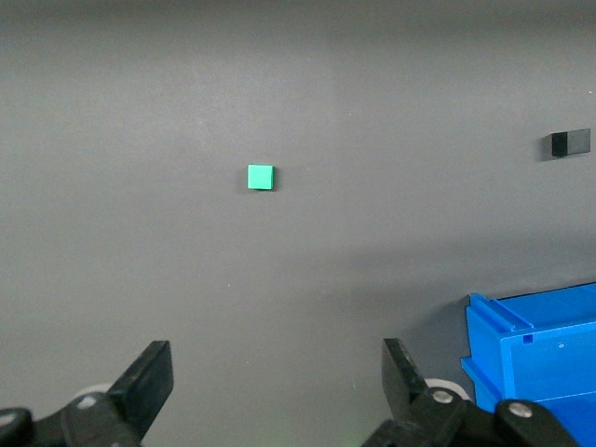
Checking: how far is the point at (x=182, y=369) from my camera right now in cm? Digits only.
63.1
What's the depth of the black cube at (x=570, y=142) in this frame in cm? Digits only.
56.0
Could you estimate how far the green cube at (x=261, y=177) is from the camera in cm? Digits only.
56.4
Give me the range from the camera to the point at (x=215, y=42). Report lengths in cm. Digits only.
54.7
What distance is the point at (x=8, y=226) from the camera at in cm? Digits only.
59.2
